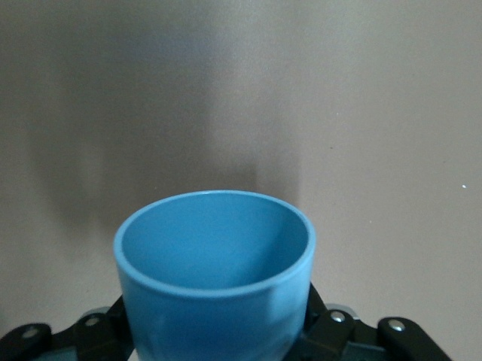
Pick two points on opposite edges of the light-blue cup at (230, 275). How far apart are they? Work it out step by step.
Physical size ≈ 6.8 cm
Opposite edges: (119, 275), (309, 275)
Size in pixels = 309 − 119 = 190 px
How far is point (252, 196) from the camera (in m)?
0.147
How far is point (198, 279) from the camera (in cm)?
15.3
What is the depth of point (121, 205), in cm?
17.0
